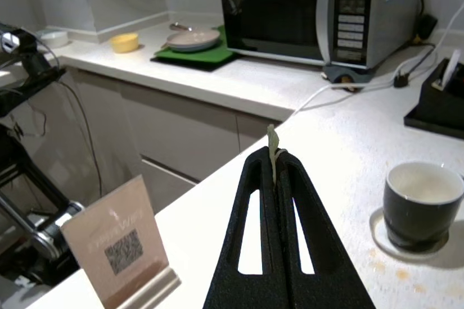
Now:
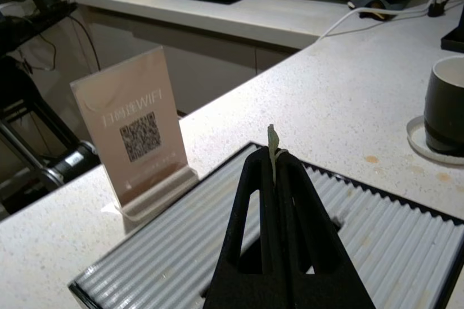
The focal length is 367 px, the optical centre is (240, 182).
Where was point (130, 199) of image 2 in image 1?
[116, 306]
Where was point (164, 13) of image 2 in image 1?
[149, 80]
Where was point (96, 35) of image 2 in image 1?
[85, 95]
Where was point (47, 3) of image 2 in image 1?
[38, 71]
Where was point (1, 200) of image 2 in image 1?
out of view
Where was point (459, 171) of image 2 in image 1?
[416, 267]
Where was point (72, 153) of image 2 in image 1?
[62, 214]
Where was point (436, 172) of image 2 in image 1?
[396, 269]
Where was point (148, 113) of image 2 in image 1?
[130, 231]
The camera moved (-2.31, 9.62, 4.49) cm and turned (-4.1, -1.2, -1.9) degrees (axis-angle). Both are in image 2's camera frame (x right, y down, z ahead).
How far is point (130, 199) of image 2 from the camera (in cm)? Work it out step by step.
Match in image 1: (116, 306)
Lens distortion: small
Corrected for the turn = (116, 306) rotated by (4.1, 1.2, 1.9) degrees = (123, 273)
Shift in y = 273 − 199 = 74 px
Pixels from centre = 273 − 182 = 91 px
Depth = (focal length × move down − pixels from centre × move ahead) / shift = (367 × 9.62 − 91 × 4.49) / 74 = (3530.54 − 408.59) / 74 = 3121.95 / 74 = 42.2 cm
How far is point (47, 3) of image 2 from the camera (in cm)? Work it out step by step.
Match in image 1: (38, 71)
Lens distortion: small
Corrected for the turn = (38, 71) rotated by (4.1, 1.2, 1.9) degrees = (47, 36)
Shift in y = 36 − 3 = 33 px
Pixels from centre = 36 − 182 = -146 px
Depth = (focal length × move down − pixels from centre × move ahead) / shift = (367 × 9.62 − (-146) × 4.49) / 33 = (3530.54 − (-655.54)) / 33 = 4186.08 / 33 = 126.9 cm
